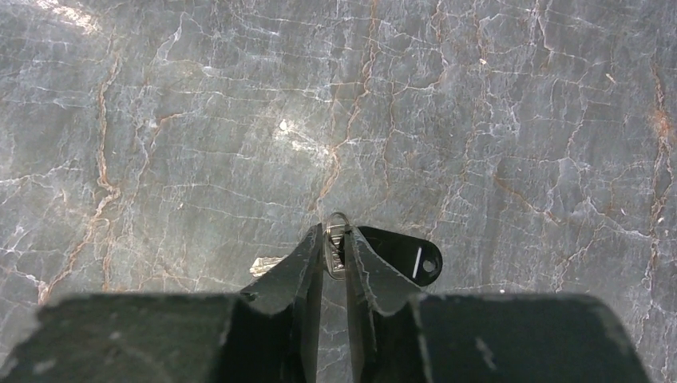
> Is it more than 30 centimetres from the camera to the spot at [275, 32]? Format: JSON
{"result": false}
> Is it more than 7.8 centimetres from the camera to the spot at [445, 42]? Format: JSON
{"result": true}
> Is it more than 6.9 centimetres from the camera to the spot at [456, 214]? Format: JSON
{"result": true}
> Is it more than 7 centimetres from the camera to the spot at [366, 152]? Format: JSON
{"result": true}
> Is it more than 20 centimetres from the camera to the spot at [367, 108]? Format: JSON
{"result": false}
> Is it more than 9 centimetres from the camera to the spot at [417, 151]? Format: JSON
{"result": true}
